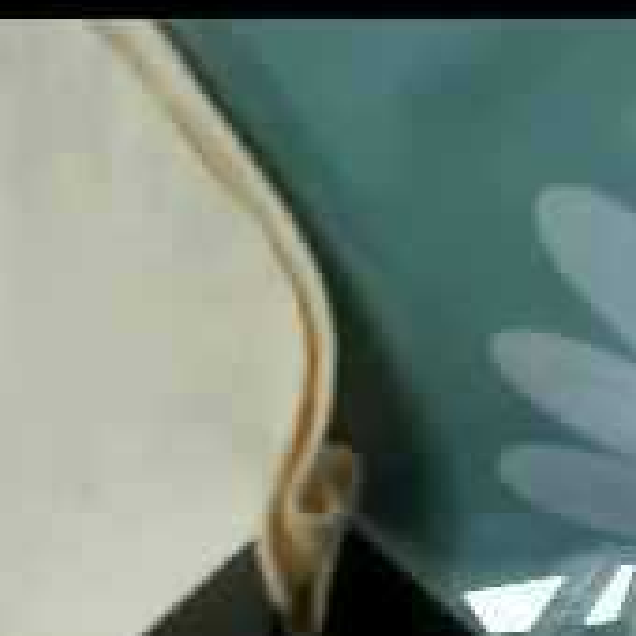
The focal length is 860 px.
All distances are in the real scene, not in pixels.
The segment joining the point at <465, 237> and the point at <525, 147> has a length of 18 mm.
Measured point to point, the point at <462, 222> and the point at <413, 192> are 9 mm apart.
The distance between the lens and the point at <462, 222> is 131 mm.
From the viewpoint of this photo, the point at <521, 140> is 118 mm away.
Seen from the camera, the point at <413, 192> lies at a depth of 134 mm.
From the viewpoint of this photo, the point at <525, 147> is 118 mm away.
